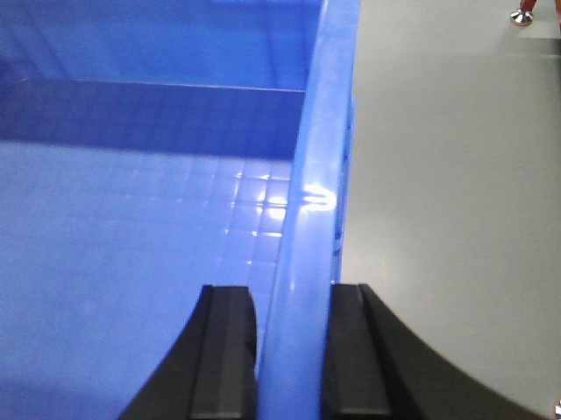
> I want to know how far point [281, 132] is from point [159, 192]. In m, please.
Approx. 0.107 m.
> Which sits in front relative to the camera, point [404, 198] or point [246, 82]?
Point [246, 82].
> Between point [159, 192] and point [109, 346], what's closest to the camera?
Point [109, 346].
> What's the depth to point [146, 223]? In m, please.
Approx. 0.315 m.
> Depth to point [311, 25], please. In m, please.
Approx. 0.297 m.
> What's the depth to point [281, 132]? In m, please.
Approx. 0.348 m.
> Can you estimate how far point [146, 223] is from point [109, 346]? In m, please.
Approx. 0.086 m.
